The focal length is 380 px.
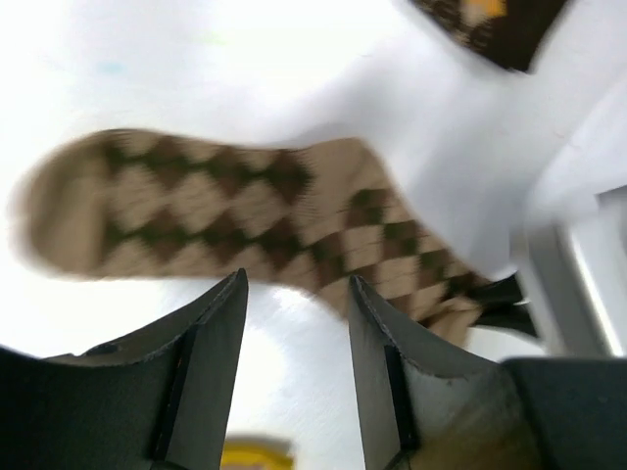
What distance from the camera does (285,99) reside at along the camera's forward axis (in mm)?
219

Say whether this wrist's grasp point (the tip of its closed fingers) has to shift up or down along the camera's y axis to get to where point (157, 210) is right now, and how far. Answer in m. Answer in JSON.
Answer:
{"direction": "up", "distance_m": 0.032}

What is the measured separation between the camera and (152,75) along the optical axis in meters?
0.203

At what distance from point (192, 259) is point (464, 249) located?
0.173 m

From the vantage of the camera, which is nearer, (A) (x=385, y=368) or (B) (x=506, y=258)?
(A) (x=385, y=368)

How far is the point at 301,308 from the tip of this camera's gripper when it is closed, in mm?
90

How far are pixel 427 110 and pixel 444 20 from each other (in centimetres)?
5.2

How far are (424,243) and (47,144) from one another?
220 mm

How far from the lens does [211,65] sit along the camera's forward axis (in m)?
0.208

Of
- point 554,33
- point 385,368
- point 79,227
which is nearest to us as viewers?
point 385,368

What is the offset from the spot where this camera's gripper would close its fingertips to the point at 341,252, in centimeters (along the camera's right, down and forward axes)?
(2.3, -0.9, 7.8)

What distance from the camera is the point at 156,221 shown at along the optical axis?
0.203 metres

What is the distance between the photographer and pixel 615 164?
0.270 metres

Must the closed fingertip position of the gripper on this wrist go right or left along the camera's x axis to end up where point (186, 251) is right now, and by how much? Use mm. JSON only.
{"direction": "left", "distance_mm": 62}

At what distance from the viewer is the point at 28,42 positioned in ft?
0.622

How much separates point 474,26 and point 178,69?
0.173 metres

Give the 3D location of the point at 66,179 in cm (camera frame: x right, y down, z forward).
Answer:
(-12.4, -2.9, 19.1)

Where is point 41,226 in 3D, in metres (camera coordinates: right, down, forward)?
(-0.138, -0.006, 0.193)

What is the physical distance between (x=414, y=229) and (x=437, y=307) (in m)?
0.054

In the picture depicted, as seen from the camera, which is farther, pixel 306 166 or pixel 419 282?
pixel 419 282

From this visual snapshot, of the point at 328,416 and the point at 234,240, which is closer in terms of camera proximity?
the point at 234,240

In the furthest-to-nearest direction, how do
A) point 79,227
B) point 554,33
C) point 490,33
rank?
point 554,33
point 490,33
point 79,227

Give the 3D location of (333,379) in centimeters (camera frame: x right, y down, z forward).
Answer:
(1.4, 9.1, 24.6)

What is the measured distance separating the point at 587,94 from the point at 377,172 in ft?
0.531

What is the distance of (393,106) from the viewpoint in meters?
0.232

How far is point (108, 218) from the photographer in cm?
19.7

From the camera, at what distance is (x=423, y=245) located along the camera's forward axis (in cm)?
24.3
